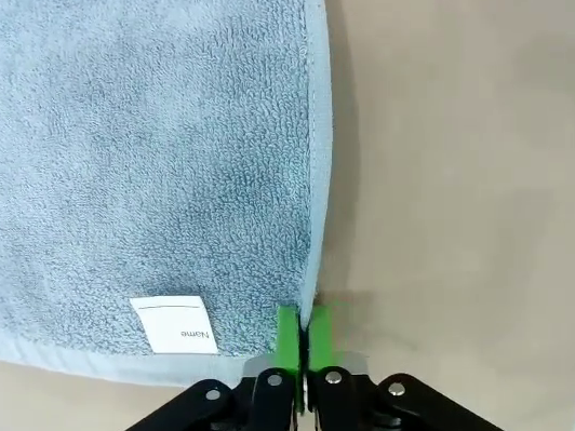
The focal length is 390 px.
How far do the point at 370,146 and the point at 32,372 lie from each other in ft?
0.694

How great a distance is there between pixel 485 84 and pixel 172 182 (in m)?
0.124

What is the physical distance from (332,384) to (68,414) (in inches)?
7.01

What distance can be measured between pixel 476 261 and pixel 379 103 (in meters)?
0.075

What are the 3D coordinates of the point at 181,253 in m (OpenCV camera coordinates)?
(-0.042, 0.015, 0.151)

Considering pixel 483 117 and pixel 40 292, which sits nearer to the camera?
pixel 483 117

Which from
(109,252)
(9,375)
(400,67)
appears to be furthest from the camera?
(9,375)

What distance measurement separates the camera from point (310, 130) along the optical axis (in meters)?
0.137

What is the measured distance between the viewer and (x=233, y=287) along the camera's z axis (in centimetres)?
15.4

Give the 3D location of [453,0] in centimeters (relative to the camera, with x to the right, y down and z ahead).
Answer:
(6.0, -8.0, 12.1)

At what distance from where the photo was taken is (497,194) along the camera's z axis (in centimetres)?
13.9

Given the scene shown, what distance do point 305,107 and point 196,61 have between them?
1.70 inches

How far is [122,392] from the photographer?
174 mm

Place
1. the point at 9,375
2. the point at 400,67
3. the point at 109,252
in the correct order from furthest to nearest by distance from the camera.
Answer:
the point at 9,375, the point at 109,252, the point at 400,67

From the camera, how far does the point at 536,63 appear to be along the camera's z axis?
0.124 metres

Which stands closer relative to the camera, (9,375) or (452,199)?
(452,199)

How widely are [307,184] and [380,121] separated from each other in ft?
0.115

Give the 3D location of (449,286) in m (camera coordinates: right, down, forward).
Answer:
(0.066, 0.029, 0.150)

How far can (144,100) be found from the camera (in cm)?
13.6

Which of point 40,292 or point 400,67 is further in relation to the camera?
point 40,292

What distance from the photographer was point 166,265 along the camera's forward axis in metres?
0.153

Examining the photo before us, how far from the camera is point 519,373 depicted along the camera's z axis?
0.525ft

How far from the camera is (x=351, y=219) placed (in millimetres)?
144
